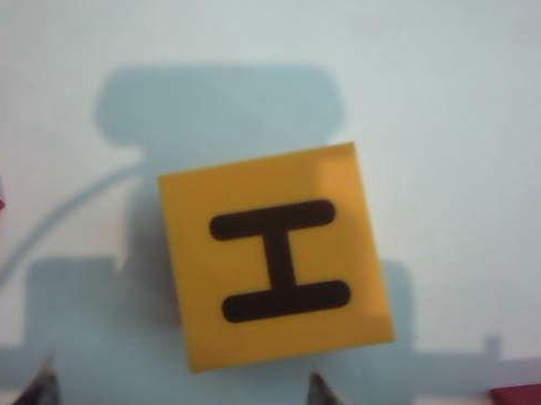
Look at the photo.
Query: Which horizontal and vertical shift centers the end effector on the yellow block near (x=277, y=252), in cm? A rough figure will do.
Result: right by 2 cm, up by 1 cm
